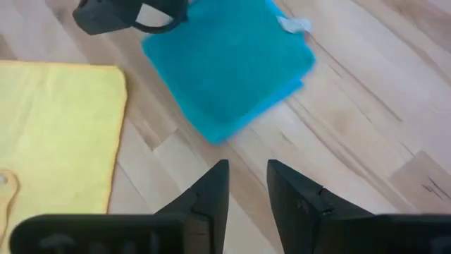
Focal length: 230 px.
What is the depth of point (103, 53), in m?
0.315
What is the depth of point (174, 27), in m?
0.272
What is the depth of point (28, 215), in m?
0.301
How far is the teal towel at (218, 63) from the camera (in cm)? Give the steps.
Actual size ≈ 15.1 cm
Endpoints: (174, 95), (278, 22)
Size in the image = √((278 − 174)² + (95 − 22)²) = 127 px
Distance = focal length × actual size ÷ size in the image = 230 × 15.1 ÷ 127 = 27.3 cm
